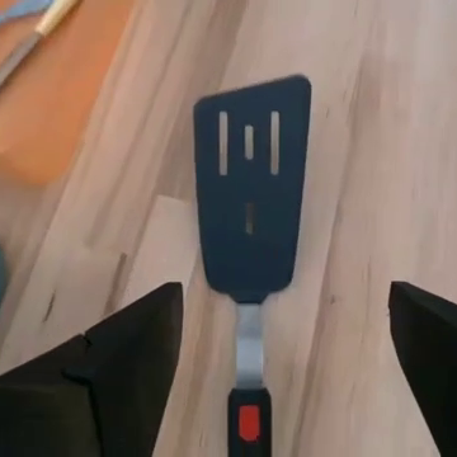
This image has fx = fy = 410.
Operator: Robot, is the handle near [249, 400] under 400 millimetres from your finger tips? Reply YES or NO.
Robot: YES
